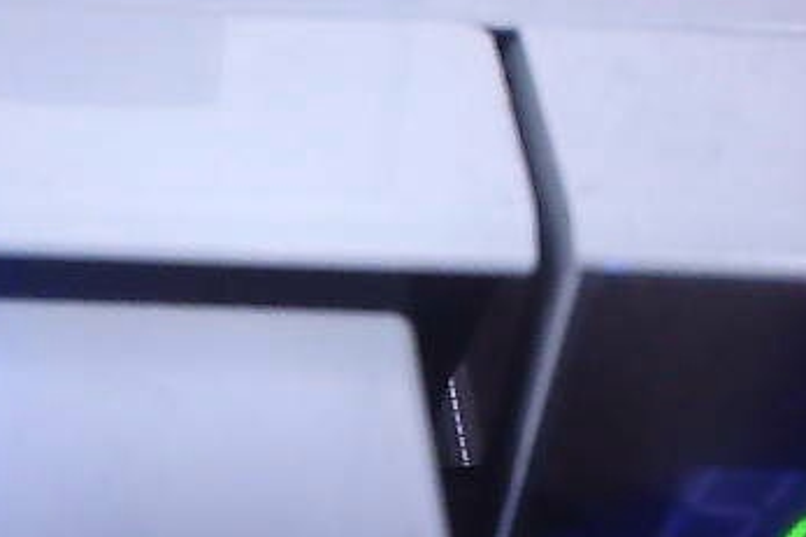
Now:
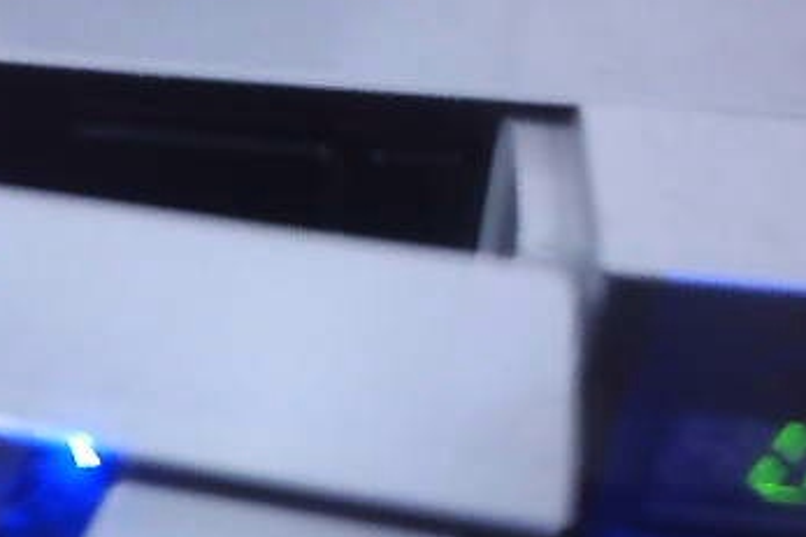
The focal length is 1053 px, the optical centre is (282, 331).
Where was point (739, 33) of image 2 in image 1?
out of view
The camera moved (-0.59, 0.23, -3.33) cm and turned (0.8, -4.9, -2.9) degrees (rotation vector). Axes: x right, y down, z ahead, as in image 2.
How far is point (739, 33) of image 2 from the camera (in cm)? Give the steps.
Same point in image 1: out of view, so can't triangulate
Depth ~ 14.2 cm
